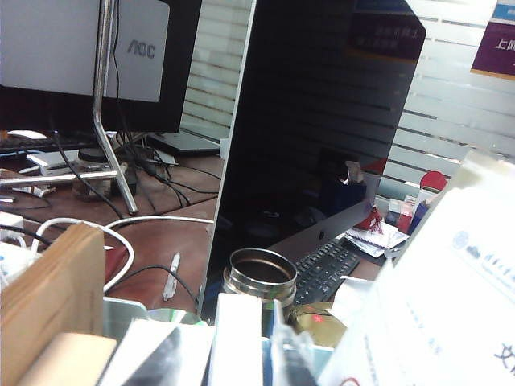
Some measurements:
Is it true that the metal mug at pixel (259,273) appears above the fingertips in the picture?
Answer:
yes
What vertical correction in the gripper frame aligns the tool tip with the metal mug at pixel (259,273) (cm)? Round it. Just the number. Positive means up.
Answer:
-20
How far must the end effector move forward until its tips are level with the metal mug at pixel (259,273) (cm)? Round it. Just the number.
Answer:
25
